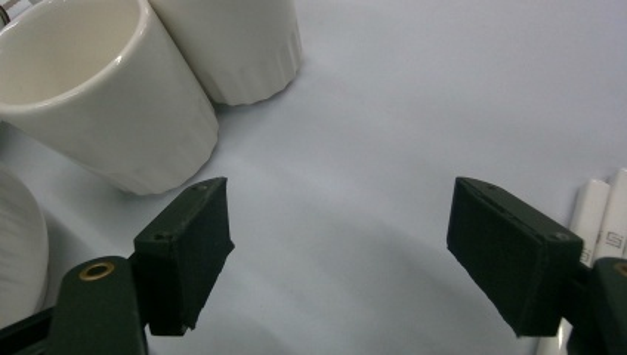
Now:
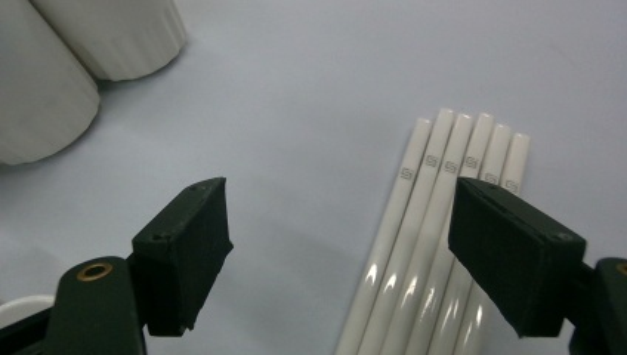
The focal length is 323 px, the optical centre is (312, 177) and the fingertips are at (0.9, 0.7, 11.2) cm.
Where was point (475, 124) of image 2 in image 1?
out of view
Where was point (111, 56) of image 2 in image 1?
[234, 84]
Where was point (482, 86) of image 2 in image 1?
out of view
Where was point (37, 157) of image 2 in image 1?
[164, 189]
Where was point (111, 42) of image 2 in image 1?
[238, 71]
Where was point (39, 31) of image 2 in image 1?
[180, 69]
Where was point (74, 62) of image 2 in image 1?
[201, 93]
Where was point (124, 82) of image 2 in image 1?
[240, 106]
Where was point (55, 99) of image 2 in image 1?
[187, 136]
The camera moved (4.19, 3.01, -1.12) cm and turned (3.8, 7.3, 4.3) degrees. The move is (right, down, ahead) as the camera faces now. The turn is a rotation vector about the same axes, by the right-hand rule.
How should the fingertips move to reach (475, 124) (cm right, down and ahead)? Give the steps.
Same point in image 1: out of view, so can't triangulate
Estimated depth: about 14.4 cm
Right of the camera = (x - centre x) * depth / focal length = (475 - 312) * 14.4 / 323 = 7.3 cm
Down from the camera = (y - centre y) * depth / focal length = (124 - 177) * 14.4 / 323 = -2.4 cm
Offset = (right, down, depth) - fingertips = (7.3, -2.4, 14.4) - (0.9, 0.7, 11.2) = (6.4, -3.1, 3.2) cm
Would the fingertips close on that exact spot? no
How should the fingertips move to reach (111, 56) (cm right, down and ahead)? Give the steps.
Same point in image 1: (234, 84)
Lens distortion: small
With the camera's turn undone = (234, 84) rotated by (-3.8, -7.3, -4.3) degrees = (184, 111)
Shift in x = 184 - 111 = 73 px
Pixels from centre = 184 - 312 = -128 px
Depth = (focal length * move right - pixels from centre * move ahead) / shift = (323 * 4.19 - (-128) * (-1.12)) / 73 = (1353.37 - 143.36) / 73 = 1210.01 / 73 = 16.6 cm
Right of the camera: about -10.5 cm
Down from the camera: about -6.3 cm
Offset = (right, down, depth) - fingertips = (-10.5, -6.3, 16.6) - (0.9, 0.7, 11.2) = (-11.4, -7.0, 5.4) cm
Would the fingertips close on that exact spot? no
